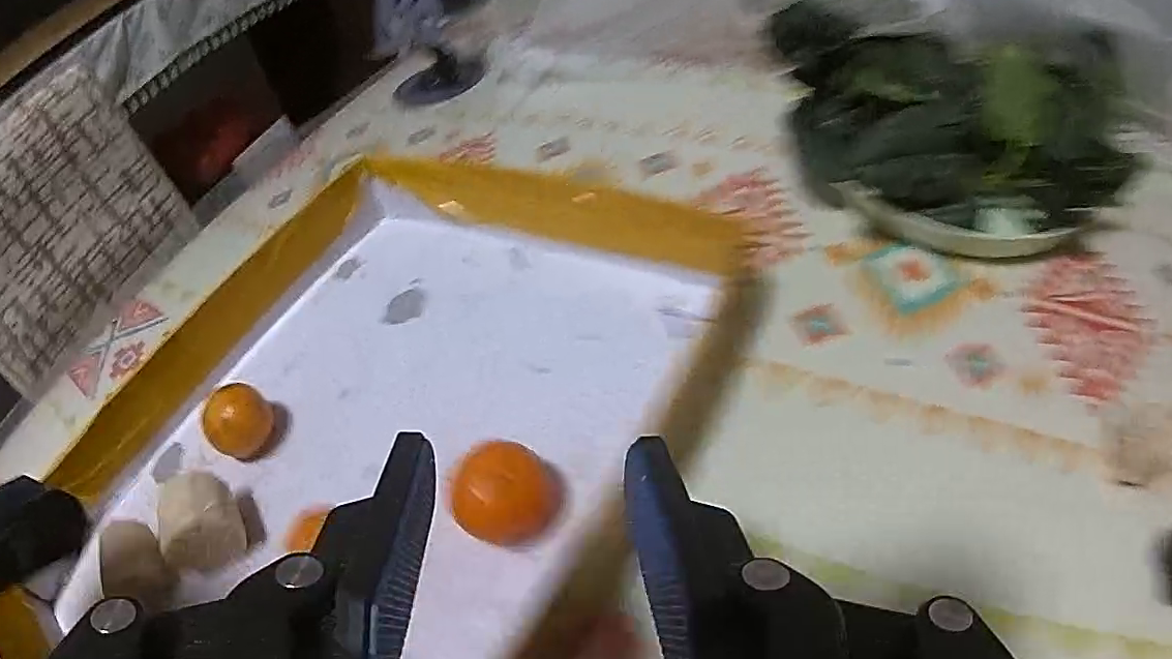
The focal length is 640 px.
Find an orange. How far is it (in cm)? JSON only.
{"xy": [503, 495], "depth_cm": 19.7}
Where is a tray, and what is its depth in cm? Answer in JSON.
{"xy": [451, 303], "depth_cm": 30.4}
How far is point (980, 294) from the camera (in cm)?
22.5
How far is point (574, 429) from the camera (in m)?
0.235
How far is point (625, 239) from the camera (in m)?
0.279
